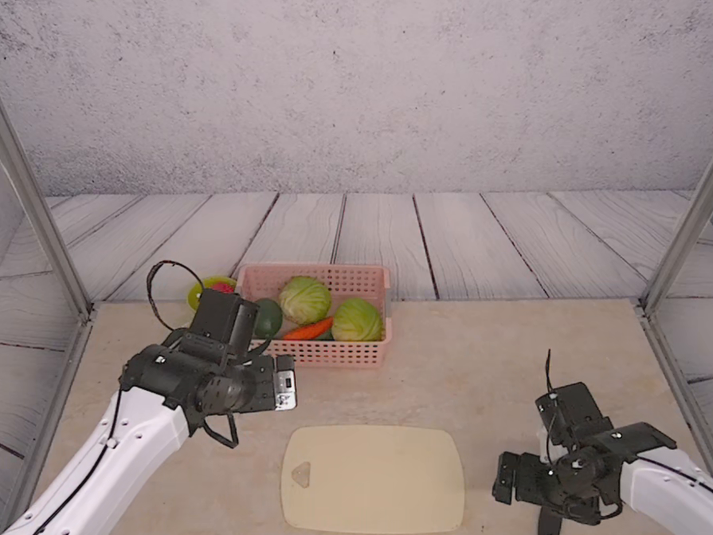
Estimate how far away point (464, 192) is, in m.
1.08
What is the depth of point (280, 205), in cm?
110.3
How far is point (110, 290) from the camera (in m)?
1.25
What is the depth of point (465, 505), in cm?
94.3
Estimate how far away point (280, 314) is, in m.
1.17
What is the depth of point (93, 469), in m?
0.47
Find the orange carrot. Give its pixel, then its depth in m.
(311, 330), 1.153 m
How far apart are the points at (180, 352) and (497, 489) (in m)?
0.46
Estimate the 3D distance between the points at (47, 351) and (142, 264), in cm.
24.4
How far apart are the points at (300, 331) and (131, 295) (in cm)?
38.9
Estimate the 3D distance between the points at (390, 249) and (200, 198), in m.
0.37
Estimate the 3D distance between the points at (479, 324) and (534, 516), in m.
0.42
